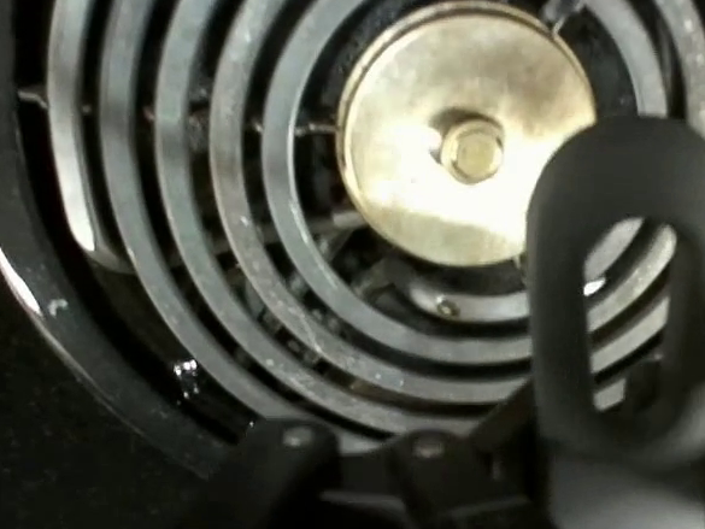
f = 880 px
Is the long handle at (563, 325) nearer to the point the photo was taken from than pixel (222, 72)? yes
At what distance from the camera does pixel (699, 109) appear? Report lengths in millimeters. 215 mm
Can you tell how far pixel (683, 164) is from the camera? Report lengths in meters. 0.118 m
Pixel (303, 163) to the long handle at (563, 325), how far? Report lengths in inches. 4.4 in
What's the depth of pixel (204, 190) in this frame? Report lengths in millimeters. 224 mm
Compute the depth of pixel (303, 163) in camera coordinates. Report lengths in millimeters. 223 mm
